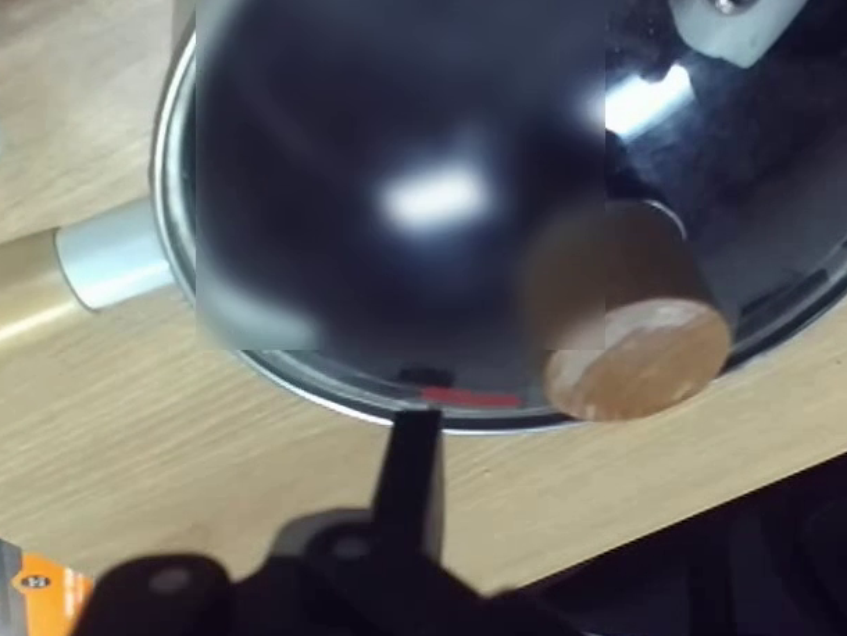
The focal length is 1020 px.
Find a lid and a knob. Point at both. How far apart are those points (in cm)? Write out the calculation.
Lid: pixel (829, 142), depth ~ 21.1 cm
Knob: pixel (638, 360), depth ~ 18.1 cm
Difference in the image plane ~ 6.2 cm
Depth difference = 21.1 - 18.1 = 3.0 cm
Total distance = sqrt(difference in the image plane**2 + depth difference**2) = sqrt(6.2**2 + 3.0**2) = 6.9 cm
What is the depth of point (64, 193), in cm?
29.1
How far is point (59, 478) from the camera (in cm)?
39.3
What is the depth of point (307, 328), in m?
0.223
